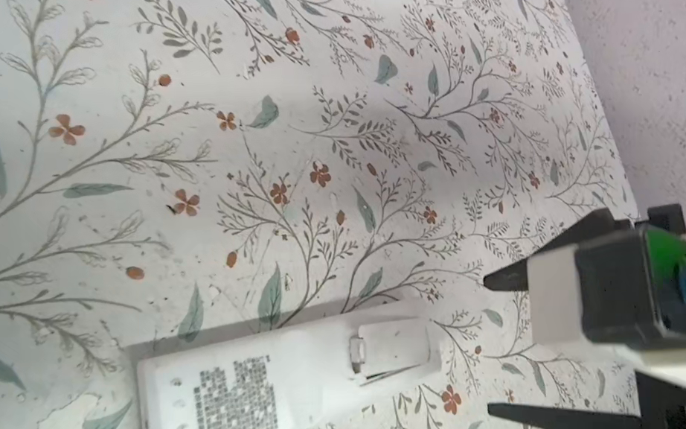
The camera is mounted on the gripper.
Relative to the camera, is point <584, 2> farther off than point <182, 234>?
yes

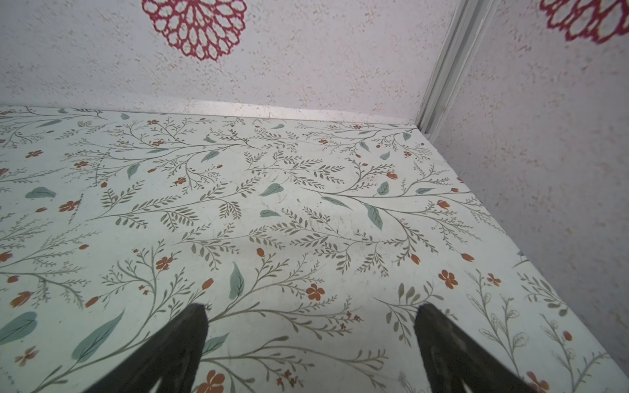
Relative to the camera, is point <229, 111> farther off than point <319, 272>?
yes

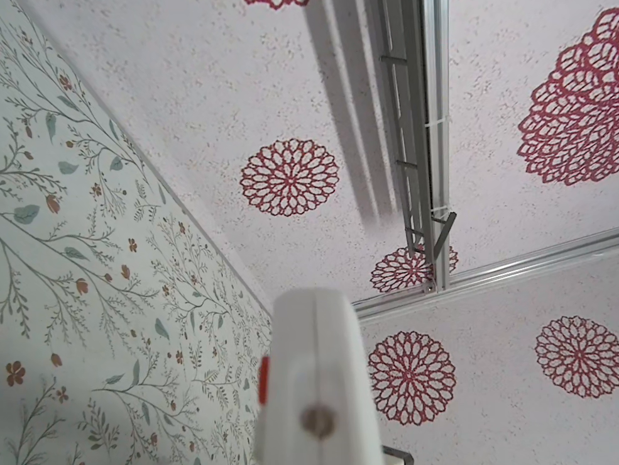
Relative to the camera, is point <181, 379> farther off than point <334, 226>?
no

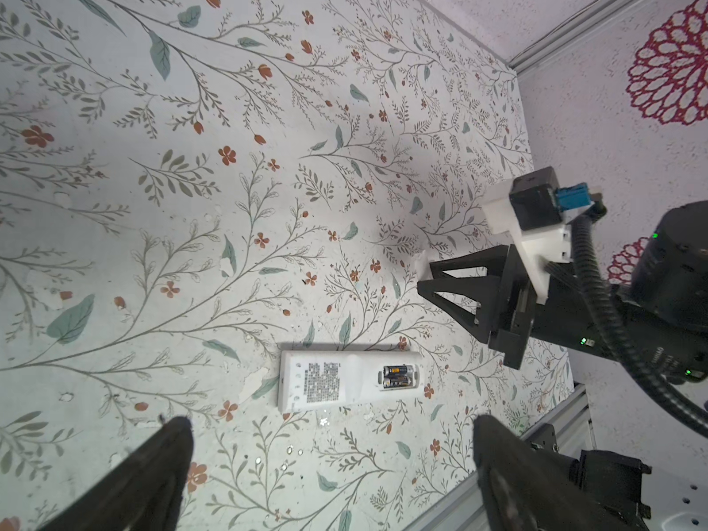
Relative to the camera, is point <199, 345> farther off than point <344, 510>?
no

